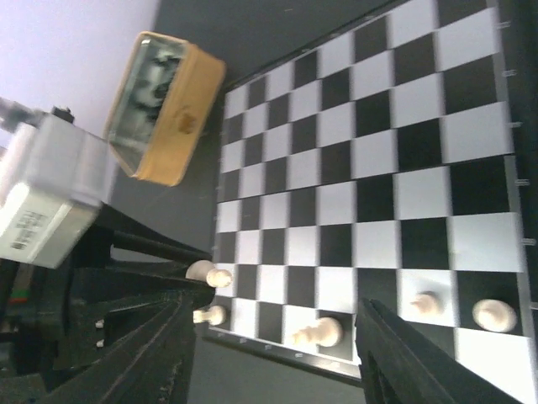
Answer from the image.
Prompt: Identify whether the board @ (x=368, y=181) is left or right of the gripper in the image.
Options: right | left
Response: right

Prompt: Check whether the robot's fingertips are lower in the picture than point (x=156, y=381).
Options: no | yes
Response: no

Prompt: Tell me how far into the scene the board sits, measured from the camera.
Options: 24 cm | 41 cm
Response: 24 cm

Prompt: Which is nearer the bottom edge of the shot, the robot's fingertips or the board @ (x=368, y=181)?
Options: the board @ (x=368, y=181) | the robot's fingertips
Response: the robot's fingertips

